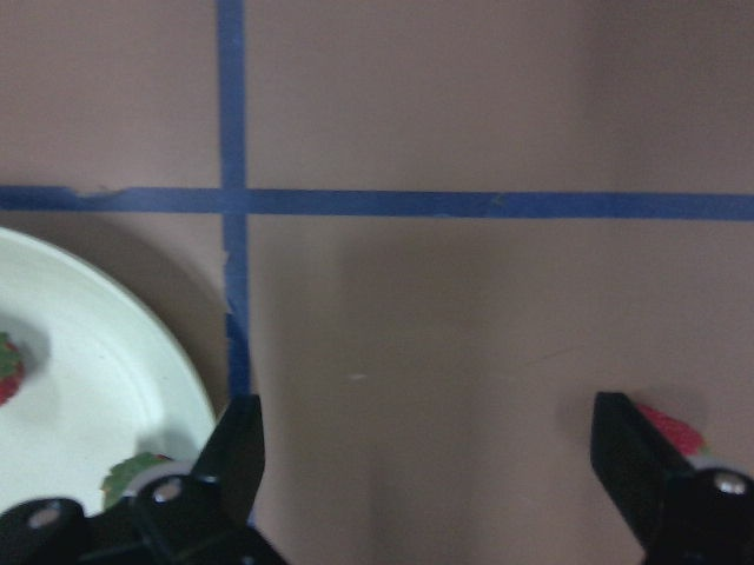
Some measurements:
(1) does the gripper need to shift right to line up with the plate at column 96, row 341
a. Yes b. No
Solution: b
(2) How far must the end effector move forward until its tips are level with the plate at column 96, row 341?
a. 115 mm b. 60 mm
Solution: b
